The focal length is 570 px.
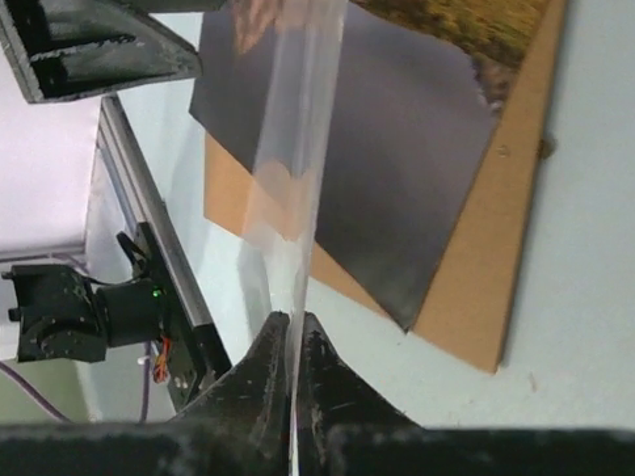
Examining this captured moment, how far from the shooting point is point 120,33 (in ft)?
0.879

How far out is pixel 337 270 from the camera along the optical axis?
0.330m

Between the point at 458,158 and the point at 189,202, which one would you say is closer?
the point at 458,158

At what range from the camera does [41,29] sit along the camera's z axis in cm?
26.1

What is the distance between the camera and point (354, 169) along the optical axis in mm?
308

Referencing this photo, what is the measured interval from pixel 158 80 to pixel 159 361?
1.253 feet

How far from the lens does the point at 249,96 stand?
0.397 meters

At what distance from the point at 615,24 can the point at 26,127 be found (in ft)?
2.300

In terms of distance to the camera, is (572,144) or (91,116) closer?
(572,144)

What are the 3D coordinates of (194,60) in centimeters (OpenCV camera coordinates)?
(-6.1, -8.7, 27.8)

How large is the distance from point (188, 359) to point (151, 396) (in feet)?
0.512

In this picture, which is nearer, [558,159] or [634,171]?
[634,171]

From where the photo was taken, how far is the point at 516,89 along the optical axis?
22.3 centimetres

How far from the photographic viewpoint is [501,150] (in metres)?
0.231

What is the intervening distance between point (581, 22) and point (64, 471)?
22.0 cm

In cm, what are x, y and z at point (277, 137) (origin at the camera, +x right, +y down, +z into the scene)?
(-2.7, -6.6, 37.3)

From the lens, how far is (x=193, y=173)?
49.8 cm

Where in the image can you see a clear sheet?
[306, 112]
